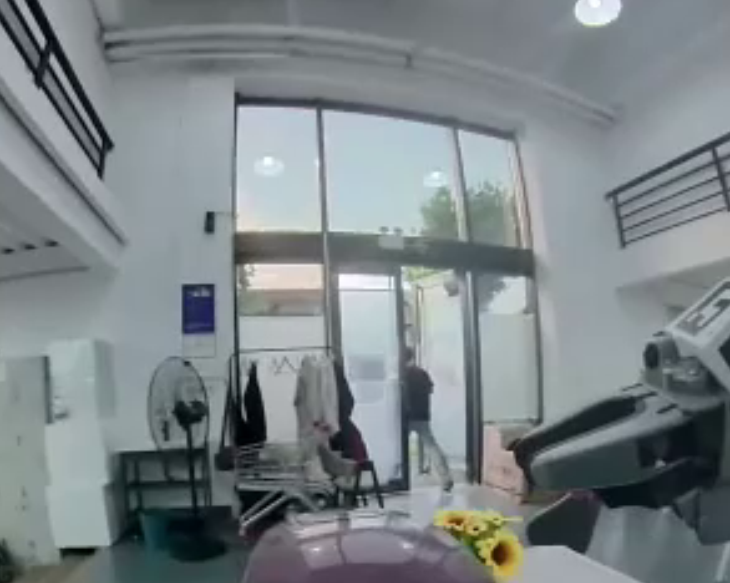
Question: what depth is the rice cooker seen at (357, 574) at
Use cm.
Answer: 27.9 centimeters, roughly.

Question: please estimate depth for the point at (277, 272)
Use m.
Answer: Maybe 3.846 meters.

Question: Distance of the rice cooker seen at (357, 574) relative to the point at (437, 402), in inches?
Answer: approx 154.2 inches

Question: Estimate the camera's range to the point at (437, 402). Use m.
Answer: Its depth is about 3.995 meters.

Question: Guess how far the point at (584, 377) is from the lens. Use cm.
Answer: Depth: 430.5 centimeters.

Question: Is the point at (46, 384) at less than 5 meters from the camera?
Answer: Yep.

